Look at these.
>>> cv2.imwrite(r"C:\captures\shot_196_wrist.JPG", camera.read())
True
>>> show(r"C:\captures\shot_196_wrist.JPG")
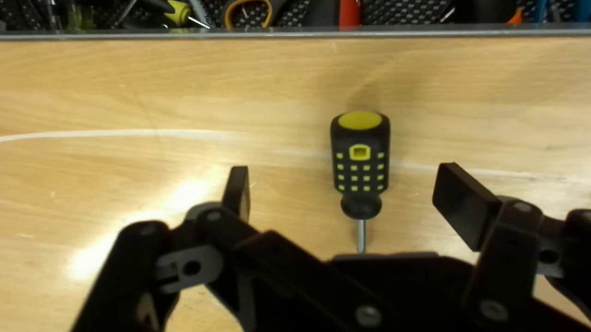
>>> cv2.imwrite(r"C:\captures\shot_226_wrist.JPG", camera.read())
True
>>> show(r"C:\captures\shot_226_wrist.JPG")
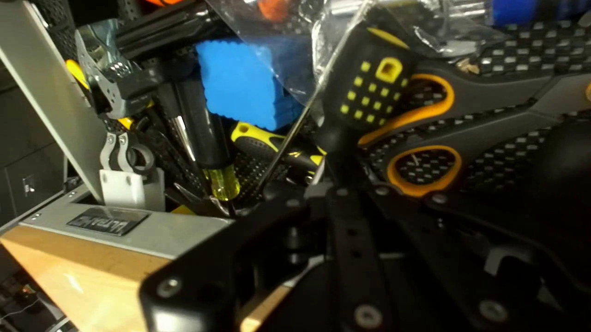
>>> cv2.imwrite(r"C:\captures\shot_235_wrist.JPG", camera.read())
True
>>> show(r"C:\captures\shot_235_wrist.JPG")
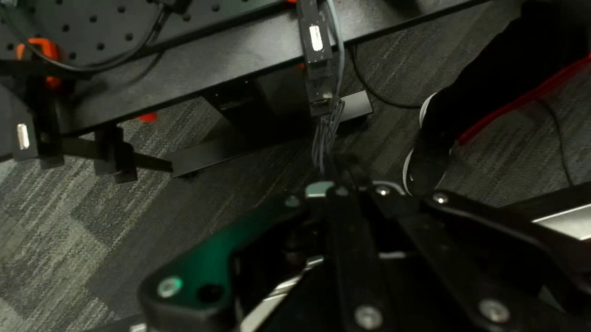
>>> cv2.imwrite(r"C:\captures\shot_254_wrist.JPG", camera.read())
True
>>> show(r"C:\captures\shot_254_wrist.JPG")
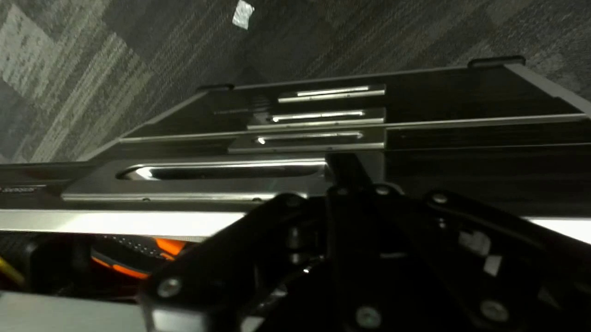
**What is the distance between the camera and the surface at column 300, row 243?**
Depth: 0.119 m.

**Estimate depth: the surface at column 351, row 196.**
It's 0.123 m away.

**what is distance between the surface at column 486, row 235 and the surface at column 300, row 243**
Just about 0.062 m.

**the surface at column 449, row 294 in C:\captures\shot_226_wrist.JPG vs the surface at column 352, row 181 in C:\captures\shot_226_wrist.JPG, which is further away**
The surface at column 352, row 181 in C:\captures\shot_226_wrist.JPG, I'd say.

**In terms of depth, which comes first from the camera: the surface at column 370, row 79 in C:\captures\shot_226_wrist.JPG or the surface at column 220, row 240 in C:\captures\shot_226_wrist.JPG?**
It's the surface at column 220, row 240 in C:\captures\shot_226_wrist.JPG.

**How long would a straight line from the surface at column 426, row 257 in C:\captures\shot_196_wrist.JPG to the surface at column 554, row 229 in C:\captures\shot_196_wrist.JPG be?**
Approximately 0.049 m.

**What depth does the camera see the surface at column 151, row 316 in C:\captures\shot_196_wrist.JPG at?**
I'd estimate 0.083 m.

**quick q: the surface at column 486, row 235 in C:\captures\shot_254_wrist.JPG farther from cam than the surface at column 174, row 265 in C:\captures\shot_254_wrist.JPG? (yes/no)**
Yes

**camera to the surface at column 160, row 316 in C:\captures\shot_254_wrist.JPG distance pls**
Around 0.073 m.

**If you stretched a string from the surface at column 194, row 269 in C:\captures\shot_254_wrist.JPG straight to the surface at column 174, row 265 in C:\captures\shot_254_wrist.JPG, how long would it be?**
0.005 m

